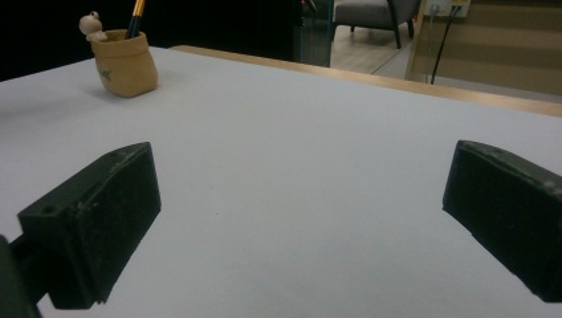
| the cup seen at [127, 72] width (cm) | 7.1 |
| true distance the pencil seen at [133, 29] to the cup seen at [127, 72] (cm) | 6.9 |
